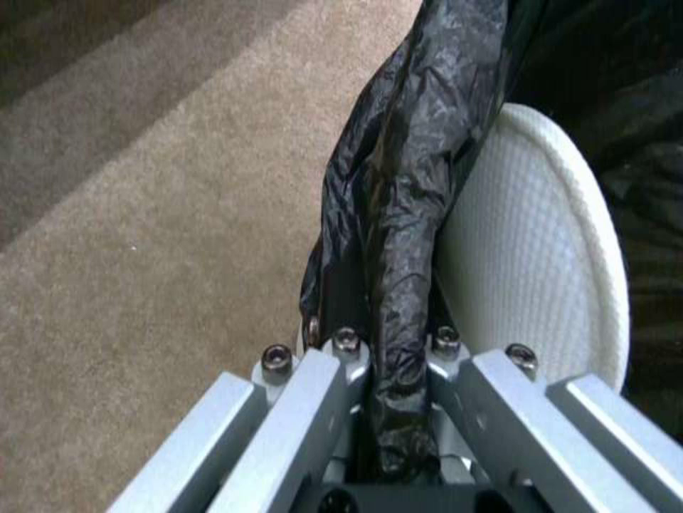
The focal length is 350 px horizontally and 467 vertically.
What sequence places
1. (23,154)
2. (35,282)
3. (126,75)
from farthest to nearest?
1. (126,75)
2. (23,154)
3. (35,282)

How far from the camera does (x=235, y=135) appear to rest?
1.496 ft

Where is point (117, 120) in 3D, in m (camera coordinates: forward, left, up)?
(0.426, 0.277, 0.125)

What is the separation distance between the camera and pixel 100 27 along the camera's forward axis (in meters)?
0.467

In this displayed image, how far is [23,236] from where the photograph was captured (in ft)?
1.173

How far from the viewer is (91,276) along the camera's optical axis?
0.359 meters

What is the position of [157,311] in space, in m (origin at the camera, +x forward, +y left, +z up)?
(0.361, 0.192, -0.044)

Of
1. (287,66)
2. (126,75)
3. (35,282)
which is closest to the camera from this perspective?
(35,282)

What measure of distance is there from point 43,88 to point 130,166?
0.134 m

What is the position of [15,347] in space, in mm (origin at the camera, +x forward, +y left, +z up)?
(323, 306, -64)

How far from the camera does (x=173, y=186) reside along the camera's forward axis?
413mm

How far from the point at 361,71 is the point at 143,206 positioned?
0.349 m

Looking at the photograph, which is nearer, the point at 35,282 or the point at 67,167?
the point at 35,282

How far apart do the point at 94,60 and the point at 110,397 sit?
1.084ft

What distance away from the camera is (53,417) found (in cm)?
31.1

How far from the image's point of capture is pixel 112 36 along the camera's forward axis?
0.466 m

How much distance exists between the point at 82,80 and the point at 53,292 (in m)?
0.215

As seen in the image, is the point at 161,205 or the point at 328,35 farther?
the point at 328,35

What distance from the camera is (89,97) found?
42.9 centimetres

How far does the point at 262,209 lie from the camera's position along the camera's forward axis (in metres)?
0.428

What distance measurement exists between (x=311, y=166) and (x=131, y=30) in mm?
290

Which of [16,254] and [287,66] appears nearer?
[16,254]

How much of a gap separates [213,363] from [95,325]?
0.390ft
